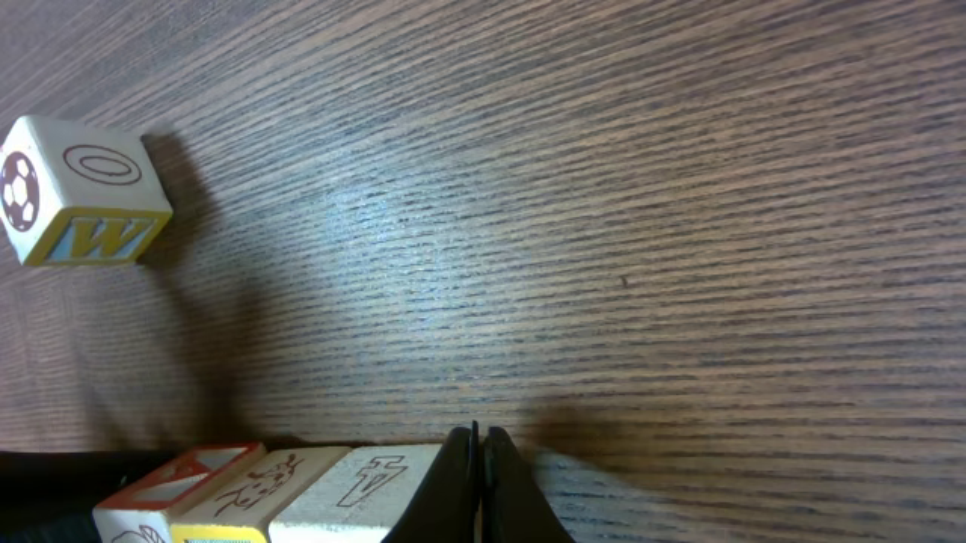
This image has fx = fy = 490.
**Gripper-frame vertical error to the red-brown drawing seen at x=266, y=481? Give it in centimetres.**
Down: 2.4 cm.

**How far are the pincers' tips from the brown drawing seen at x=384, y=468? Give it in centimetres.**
~2.6 cm.

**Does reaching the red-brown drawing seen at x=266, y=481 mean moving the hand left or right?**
Left.

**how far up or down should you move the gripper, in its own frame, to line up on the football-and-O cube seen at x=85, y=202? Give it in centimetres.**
Up: 3.4 cm.

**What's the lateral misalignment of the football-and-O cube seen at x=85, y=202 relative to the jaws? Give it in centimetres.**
Left: 10.4 cm.

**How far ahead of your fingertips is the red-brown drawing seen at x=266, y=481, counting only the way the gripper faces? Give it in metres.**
~0.013 m.

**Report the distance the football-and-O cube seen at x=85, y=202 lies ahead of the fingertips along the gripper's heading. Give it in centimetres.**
~5.1 cm.

